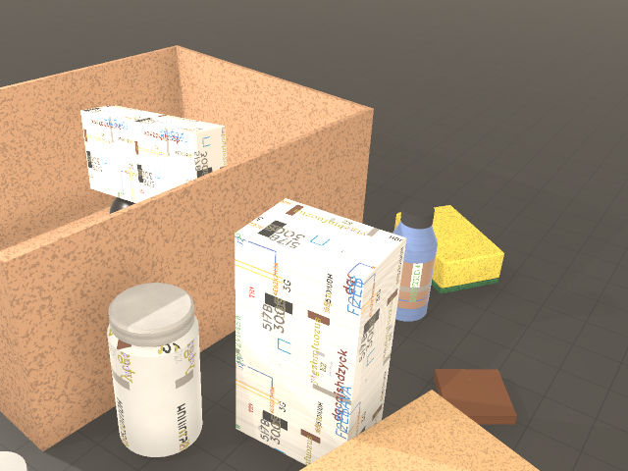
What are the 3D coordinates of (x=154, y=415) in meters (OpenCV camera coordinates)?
(-0.114, 0.128, 0.501)

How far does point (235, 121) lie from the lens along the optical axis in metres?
0.846

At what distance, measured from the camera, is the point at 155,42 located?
1476mm

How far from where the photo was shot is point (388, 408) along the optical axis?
0.588 meters

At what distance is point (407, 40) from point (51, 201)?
3.311ft

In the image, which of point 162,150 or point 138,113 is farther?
point 138,113

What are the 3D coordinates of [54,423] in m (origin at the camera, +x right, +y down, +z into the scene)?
(-0.195, 0.141, 0.527)

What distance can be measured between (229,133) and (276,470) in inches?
17.97

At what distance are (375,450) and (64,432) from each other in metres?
0.240

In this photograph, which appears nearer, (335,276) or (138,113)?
(335,276)

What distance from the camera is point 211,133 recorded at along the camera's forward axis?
25.76 inches

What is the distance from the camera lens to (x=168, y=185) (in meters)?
0.684

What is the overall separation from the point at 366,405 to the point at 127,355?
173 mm

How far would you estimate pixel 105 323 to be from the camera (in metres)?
0.530

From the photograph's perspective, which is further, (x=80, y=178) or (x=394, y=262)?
(x=80, y=178)

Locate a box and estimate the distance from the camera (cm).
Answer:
(313, 327), 46.5 cm

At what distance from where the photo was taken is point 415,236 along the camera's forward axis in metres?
0.650

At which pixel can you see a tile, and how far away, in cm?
(477, 394), 59.5 cm

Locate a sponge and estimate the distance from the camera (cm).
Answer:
(461, 253), 73.3 cm

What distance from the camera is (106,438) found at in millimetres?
543
